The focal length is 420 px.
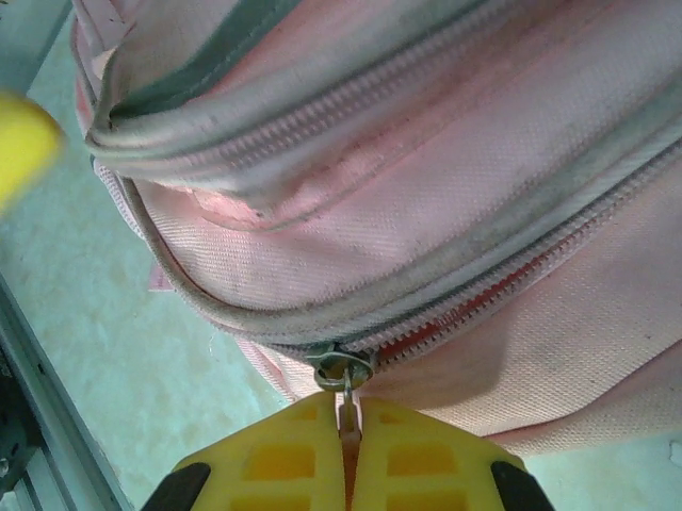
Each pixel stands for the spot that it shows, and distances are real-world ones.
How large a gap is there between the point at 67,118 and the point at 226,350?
1.120ft

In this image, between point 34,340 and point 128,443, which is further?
point 34,340

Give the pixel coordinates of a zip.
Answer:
(480,292)

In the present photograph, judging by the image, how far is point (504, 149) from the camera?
0.072 meters

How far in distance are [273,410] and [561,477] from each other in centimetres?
14.0

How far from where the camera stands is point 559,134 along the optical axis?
0.070m

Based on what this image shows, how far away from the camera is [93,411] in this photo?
30.3 cm

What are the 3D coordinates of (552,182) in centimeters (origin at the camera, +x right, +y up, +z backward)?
(3.6, 1.3, -7.0)

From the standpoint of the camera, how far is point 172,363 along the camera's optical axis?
0.275 meters

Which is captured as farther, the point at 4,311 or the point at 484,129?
the point at 4,311

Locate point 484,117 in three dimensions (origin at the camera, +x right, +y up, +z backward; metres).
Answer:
(0.026, 0.026, -0.076)

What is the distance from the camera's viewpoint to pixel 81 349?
12.89 inches

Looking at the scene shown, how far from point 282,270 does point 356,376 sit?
0.026 metres

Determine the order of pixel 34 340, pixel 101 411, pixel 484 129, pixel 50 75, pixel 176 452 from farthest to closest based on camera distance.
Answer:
pixel 50 75 > pixel 34 340 > pixel 101 411 > pixel 176 452 > pixel 484 129

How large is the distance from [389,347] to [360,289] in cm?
1.4

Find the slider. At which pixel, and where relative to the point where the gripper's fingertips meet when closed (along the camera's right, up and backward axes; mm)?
(341, 369), offset (-1, 14, 11)

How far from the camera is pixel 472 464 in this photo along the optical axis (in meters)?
0.063

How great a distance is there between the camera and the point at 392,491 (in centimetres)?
5.8

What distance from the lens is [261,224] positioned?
3.56 inches
